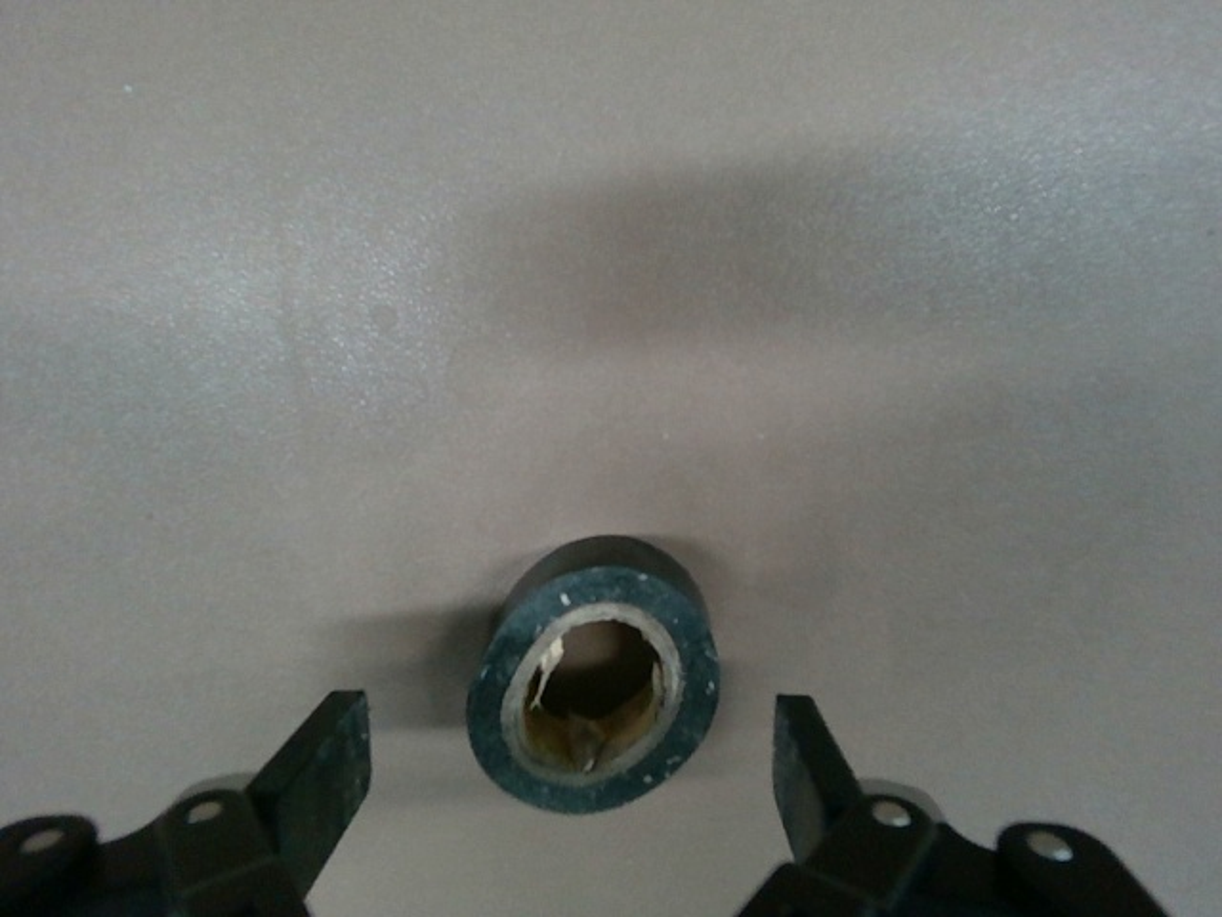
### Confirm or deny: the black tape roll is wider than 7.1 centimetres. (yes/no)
no

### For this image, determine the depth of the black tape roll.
16.4 centimetres

